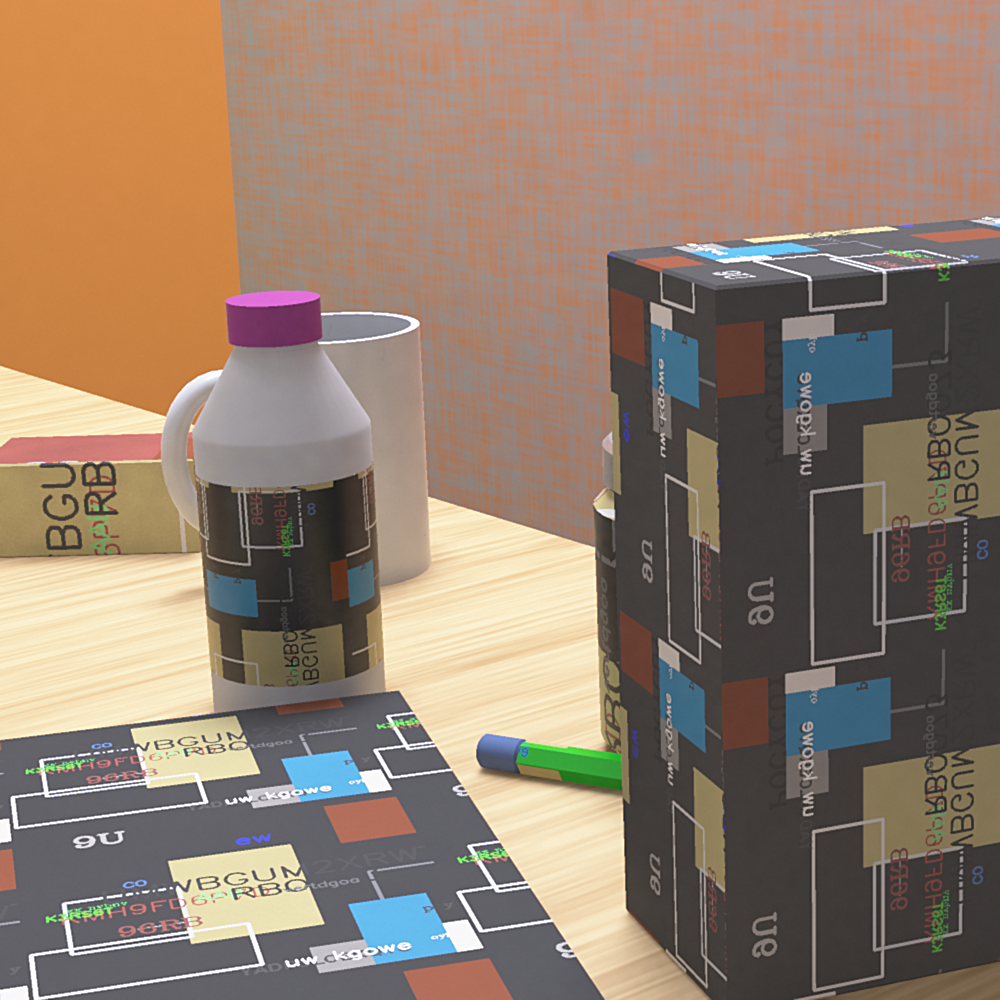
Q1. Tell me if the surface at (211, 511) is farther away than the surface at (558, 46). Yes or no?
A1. no

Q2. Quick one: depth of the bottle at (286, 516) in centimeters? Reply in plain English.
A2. It's roughly 68.1 centimeters from the lens.

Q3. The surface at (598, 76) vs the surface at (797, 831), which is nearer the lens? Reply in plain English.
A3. Pretty sure it's the surface at (797, 831).

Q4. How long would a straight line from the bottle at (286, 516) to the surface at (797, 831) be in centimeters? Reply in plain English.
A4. It's about 23.9 centimeters.

